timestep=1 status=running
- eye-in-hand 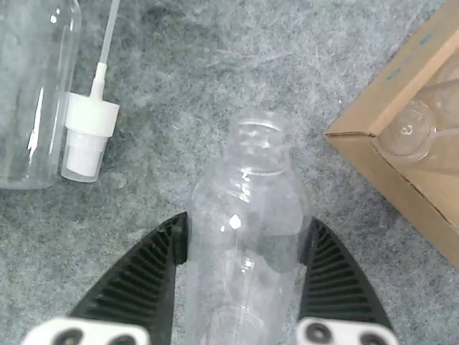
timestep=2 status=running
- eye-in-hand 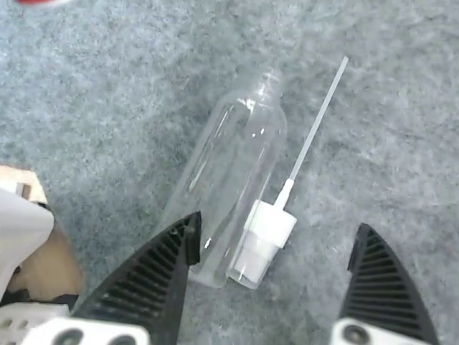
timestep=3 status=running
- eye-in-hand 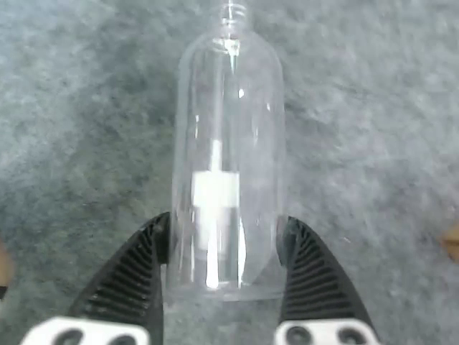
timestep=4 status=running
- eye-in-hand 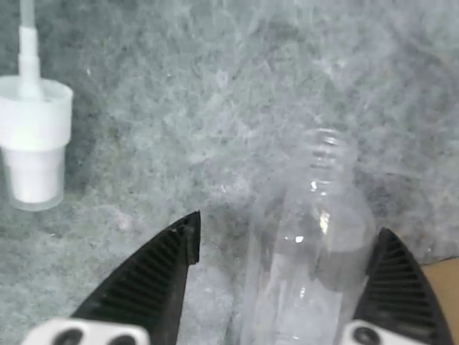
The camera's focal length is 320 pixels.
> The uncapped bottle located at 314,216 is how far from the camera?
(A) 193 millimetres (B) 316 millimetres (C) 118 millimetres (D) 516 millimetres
C
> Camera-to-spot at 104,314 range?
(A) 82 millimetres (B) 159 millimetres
A
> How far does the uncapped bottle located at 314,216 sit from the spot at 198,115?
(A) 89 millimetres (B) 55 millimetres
B
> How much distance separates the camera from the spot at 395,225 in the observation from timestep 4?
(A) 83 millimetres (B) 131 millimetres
B
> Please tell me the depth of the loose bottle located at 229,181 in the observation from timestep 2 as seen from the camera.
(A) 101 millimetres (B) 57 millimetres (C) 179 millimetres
C
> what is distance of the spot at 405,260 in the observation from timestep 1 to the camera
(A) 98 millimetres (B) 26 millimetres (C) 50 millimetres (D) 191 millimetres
D
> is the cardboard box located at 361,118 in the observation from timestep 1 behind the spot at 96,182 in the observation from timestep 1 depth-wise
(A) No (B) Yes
A
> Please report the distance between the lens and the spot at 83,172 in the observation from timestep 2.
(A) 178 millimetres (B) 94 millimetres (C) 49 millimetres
A
